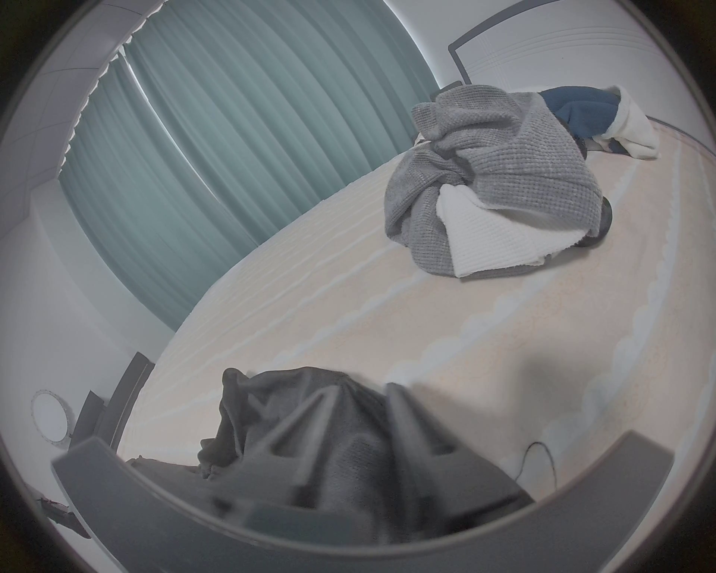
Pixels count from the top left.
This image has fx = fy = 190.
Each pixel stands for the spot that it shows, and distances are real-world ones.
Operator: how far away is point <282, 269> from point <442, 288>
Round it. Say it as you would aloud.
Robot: Thirty-five centimetres
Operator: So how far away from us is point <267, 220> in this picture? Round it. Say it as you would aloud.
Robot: One hundred twenty-eight centimetres
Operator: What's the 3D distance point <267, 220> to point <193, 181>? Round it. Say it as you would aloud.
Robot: Sixty-six centimetres
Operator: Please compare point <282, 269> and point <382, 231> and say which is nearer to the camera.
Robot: Point <382, 231>
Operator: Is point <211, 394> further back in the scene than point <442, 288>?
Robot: Yes
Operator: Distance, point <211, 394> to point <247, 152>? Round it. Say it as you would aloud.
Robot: One hundred forty centimetres
